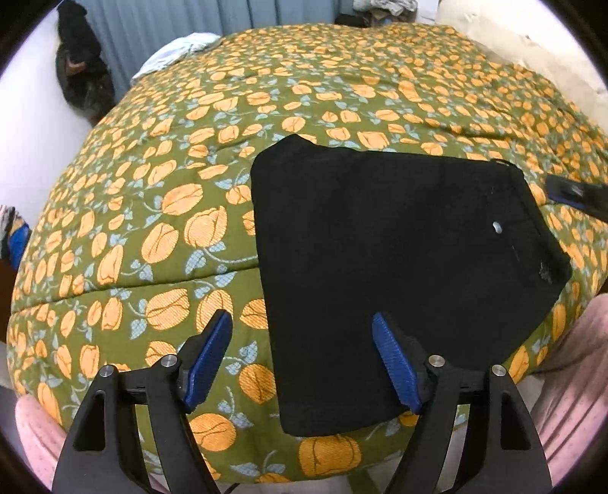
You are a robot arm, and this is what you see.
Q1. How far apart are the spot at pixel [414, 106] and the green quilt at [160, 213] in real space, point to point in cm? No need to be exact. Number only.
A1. 46

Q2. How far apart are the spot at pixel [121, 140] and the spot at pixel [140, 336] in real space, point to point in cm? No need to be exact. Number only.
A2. 43

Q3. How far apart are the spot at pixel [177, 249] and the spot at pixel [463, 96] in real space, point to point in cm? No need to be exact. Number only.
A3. 72

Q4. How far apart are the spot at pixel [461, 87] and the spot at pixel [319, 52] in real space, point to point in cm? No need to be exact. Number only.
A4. 47

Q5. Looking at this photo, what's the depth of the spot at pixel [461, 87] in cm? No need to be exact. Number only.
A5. 44

